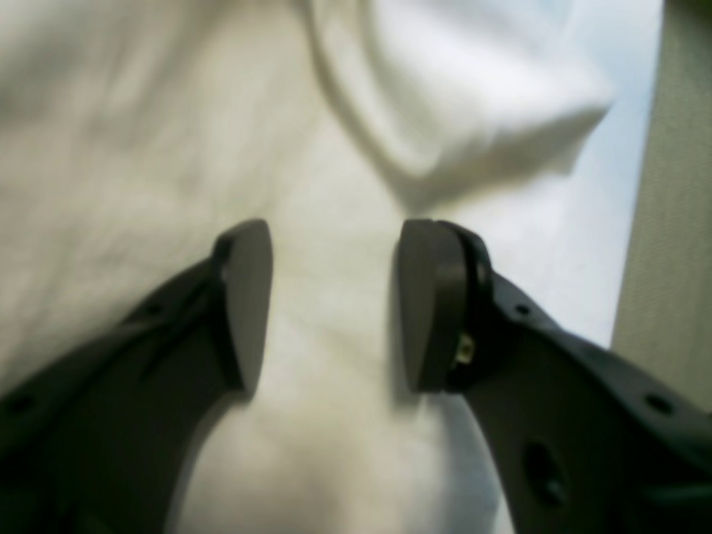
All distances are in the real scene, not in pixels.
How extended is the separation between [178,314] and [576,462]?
0.246 ft

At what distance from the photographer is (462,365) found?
0.09 metres

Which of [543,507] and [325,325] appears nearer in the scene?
[543,507]

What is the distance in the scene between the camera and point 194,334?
0.261 ft

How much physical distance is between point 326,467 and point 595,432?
0.08 metres

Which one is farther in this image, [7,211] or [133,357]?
[7,211]

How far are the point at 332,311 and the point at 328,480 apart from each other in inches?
1.91

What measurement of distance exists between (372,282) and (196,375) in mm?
60

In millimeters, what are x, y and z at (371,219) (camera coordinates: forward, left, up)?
(128, -5, 15)

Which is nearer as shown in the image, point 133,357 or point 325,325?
point 133,357

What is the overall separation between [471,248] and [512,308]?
0.60 inches

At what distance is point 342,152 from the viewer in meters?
0.13

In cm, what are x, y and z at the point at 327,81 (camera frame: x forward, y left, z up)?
(12.9, 0.9, 5.9)

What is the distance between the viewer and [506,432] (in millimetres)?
84

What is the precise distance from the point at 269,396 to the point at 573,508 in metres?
0.08

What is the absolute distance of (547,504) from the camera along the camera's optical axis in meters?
0.07

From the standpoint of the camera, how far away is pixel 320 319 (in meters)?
0.12

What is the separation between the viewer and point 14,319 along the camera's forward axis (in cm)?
10.2

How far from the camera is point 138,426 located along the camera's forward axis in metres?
0.07

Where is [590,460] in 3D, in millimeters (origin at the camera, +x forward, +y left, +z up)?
(63, -36, -30)

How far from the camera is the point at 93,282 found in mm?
108
